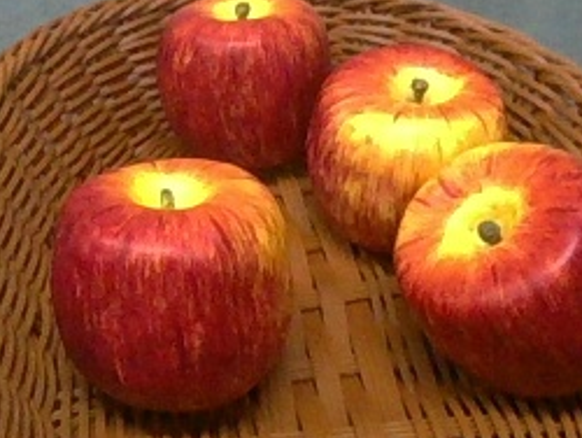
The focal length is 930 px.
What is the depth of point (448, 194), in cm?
27.4
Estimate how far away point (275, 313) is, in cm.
25.1
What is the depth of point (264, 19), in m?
0.351
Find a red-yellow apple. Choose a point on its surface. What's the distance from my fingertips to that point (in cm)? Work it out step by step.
Where the fingertips would meet: pixel (283, 321), depth: about 10.2 cm
Red-yellow apple: pixel (406, 106), depth: about 31.2 cm
Forward = object depth - fingertip depth = 31.2 - 10.2 = 21.0 cm
Right of the fingertips: about 6.0 cm
Down from the fingertips: about -2.8 cm
Straight-line distance = sqrt(forward^2 + right^2 + down^2) = sqrt(21.0^2 + 6.0^2 + (-2.8)^2) = 22.0 cm
